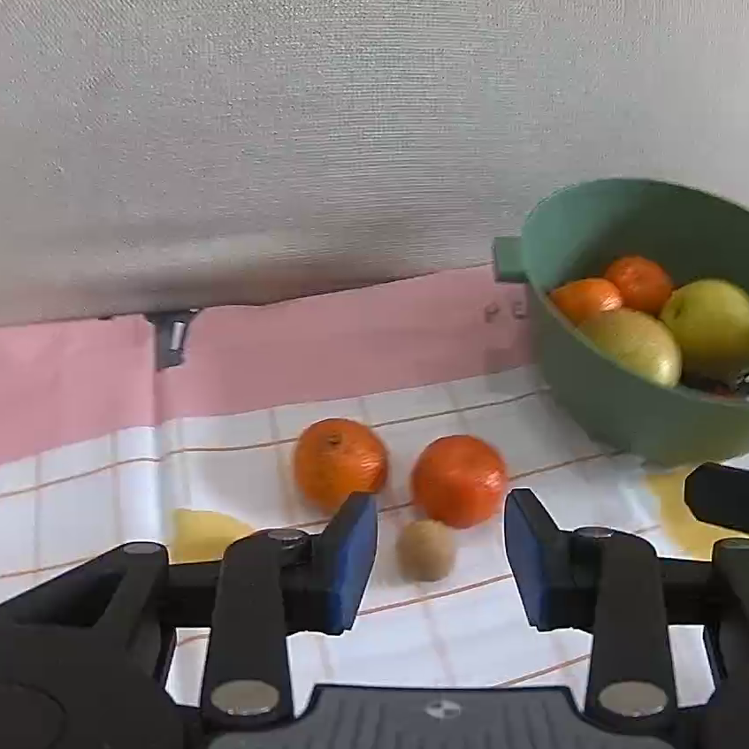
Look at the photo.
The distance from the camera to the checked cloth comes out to 0.304 m.
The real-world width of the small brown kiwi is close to 0.027 m.
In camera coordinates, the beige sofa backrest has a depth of 0.379 m.
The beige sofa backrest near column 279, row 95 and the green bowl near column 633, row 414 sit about 0.278 m from each other.
